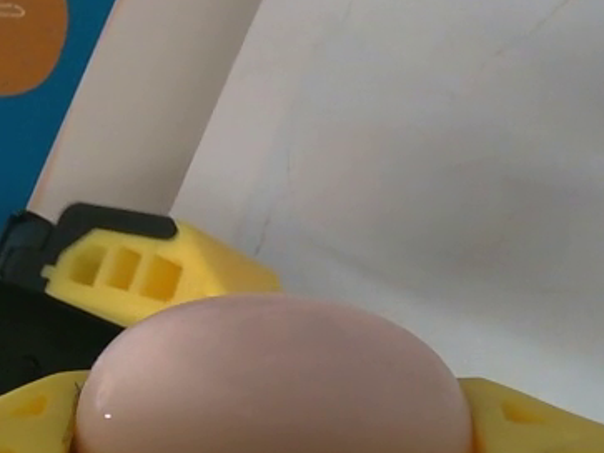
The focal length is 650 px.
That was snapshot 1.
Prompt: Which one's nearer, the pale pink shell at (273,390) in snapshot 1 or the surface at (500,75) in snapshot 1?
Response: the pale pink shell at (273,390) in snapshot 1

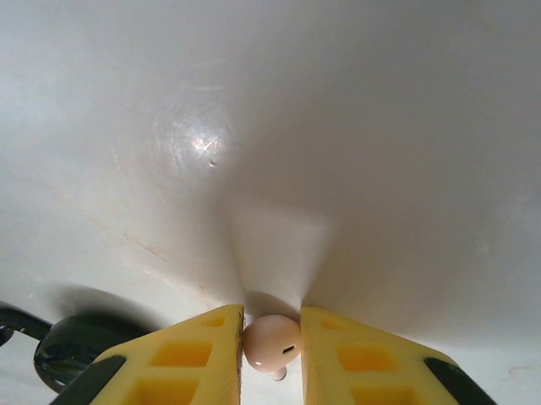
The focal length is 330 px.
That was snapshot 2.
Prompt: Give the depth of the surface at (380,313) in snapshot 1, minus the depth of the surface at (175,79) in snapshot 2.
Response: 14 inches

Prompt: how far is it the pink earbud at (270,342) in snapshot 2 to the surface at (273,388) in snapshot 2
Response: 2 inches

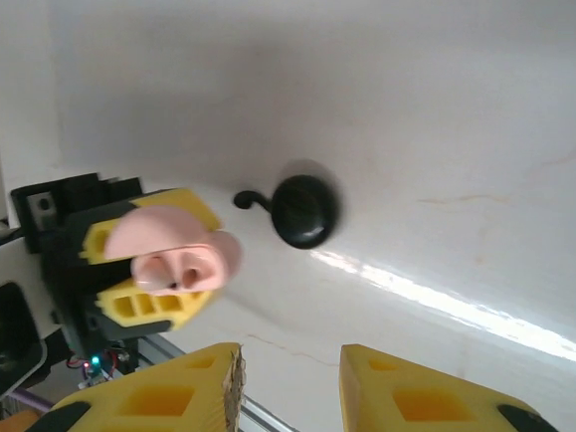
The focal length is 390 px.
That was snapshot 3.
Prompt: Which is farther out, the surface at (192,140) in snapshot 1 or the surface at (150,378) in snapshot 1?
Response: the surface at (192,140) in snapshot 1

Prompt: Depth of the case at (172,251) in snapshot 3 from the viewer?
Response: 6 inches

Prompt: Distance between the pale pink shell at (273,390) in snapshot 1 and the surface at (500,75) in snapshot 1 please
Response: 14 inches

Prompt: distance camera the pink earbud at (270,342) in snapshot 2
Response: 4 inches

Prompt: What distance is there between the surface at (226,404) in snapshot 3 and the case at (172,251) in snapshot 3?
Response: 4 inches

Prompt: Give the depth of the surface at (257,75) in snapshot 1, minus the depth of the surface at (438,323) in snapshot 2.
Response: 22 inches

